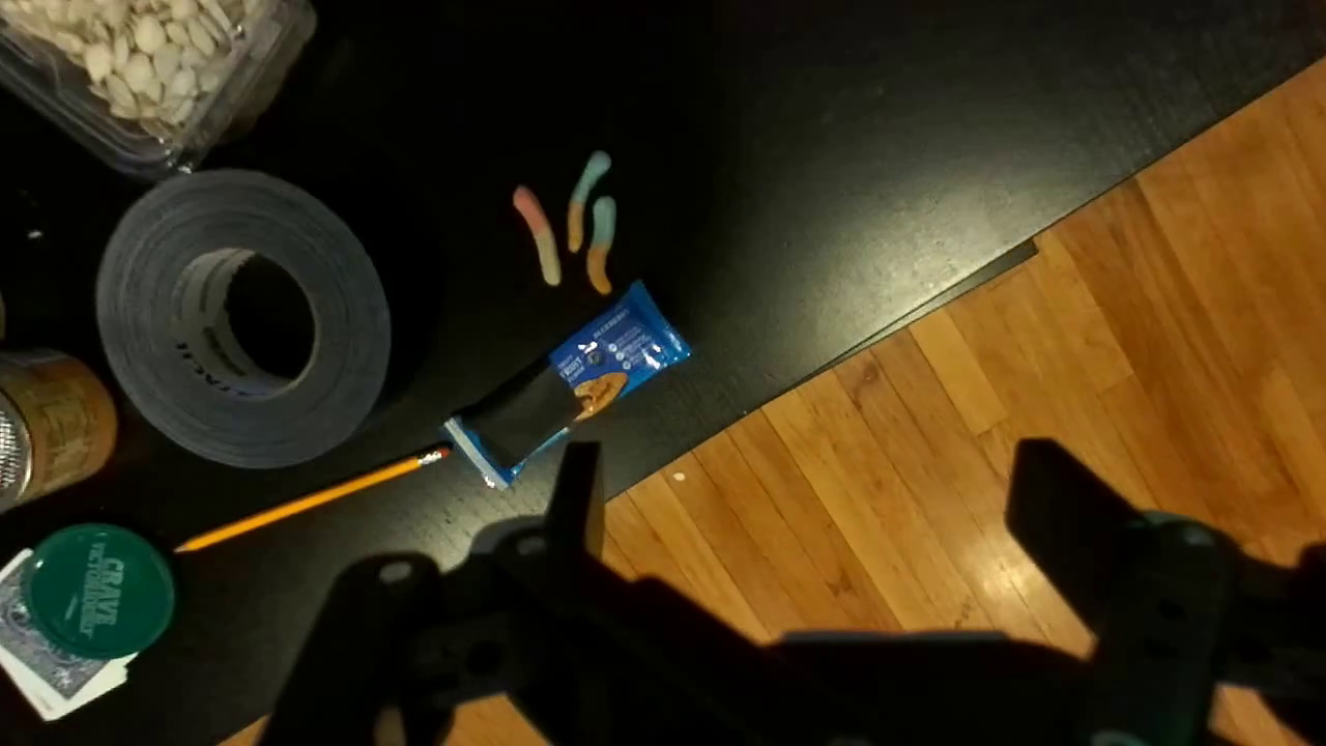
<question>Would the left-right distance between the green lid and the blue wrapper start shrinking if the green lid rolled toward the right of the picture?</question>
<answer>Yes</answer>
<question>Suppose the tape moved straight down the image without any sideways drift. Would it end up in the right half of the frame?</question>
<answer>No</answer>
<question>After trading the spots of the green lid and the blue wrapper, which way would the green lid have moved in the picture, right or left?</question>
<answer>Right</answer>
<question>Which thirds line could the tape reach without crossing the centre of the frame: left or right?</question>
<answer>Left</answer>
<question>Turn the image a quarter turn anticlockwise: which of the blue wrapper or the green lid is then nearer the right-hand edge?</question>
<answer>The green lid</answer>
